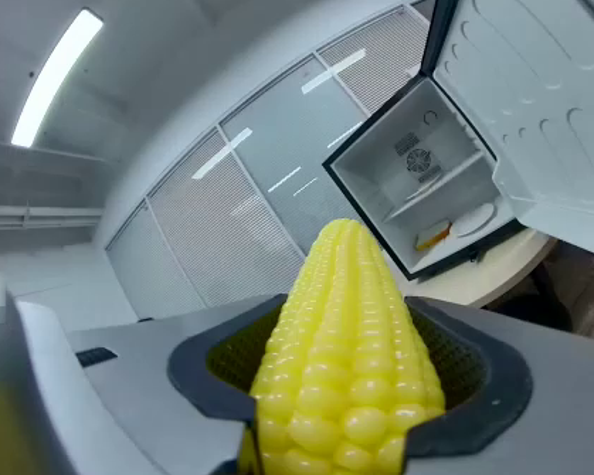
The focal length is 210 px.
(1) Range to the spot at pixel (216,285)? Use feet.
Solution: 6.7 feet.
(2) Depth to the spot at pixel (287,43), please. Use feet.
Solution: 5.0 feet.
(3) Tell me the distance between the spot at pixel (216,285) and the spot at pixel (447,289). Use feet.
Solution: 6.5 feet.
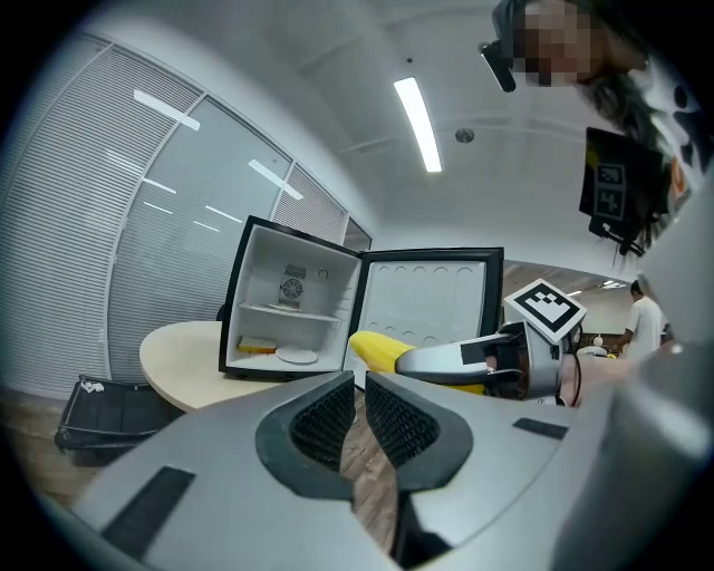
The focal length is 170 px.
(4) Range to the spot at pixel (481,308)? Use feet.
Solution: 1.1 feet.
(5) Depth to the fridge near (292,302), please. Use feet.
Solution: 2.2 feet.
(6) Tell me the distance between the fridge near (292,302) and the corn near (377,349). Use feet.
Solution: 1.9 feet.
